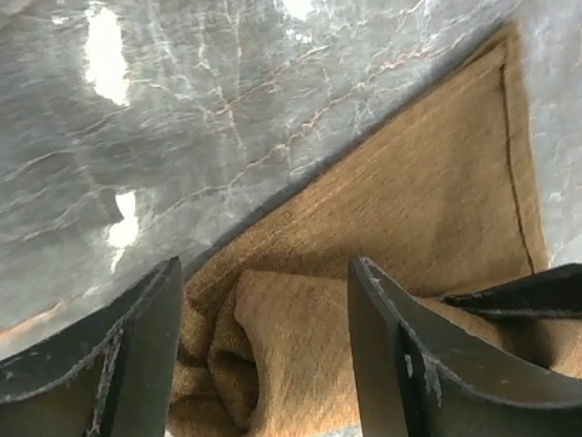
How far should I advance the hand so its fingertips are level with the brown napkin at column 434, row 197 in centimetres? 7.4 centimetres
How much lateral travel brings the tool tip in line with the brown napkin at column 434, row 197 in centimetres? right: 7.2 centimetres
